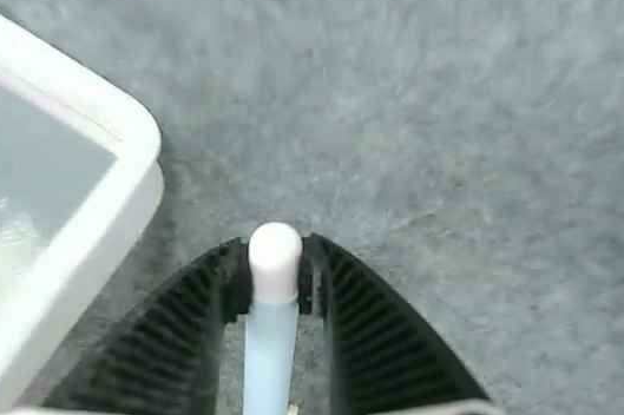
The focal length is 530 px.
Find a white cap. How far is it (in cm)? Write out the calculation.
Pixel: (275, 258)
Opposite edges: (275, 223), (275, 301)
Apparent size = 301 - 223 = 78 px
True size ~ 1.9 cm
Depth = focal length * true size / apparent size = 530 * 1.9 / 78 = 12.9 cm
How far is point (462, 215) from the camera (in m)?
0.19
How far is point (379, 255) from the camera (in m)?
0.20
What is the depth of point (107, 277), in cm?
19.4
